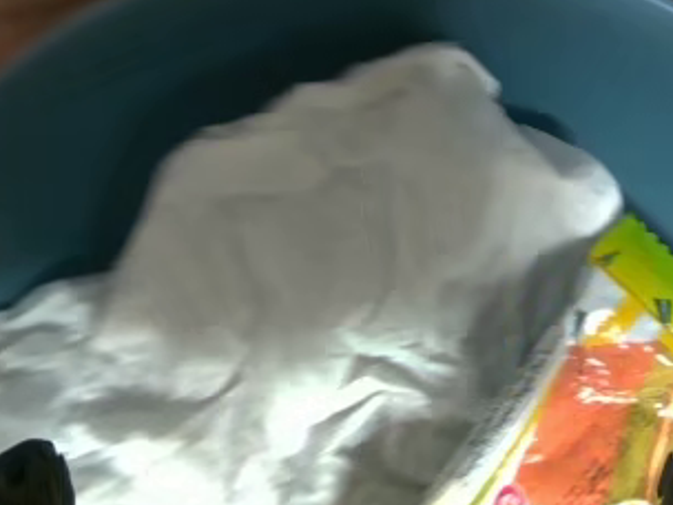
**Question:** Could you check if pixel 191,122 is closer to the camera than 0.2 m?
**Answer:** Yes

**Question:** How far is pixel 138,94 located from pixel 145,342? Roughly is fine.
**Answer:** Approximately 0.05 m

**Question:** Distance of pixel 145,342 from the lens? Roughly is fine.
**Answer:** Approximately 0.14 m

